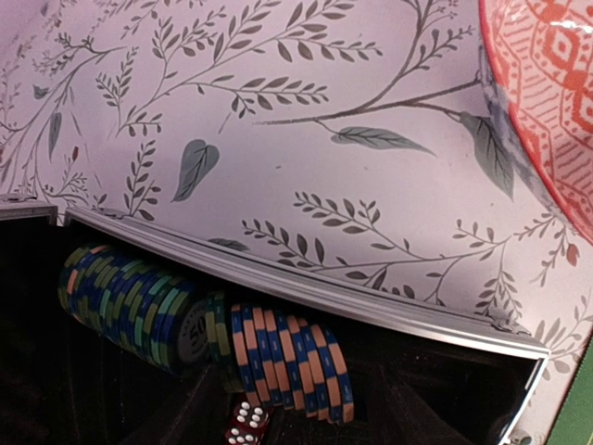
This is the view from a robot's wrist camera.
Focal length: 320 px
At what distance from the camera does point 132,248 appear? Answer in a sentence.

Along the camera's viewing axis, point 132,248 is 11.8cm out.

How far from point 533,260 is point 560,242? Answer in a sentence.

The distance from point 560,242 to point 533,260 is 1.7cm.

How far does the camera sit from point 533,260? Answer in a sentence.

In camera coordinates, point 533,260 has a depth of 10.7cm.

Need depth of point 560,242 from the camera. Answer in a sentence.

From the lens, point 560,242 is about 10.4cm away.

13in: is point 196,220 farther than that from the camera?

no

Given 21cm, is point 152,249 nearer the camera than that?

yes

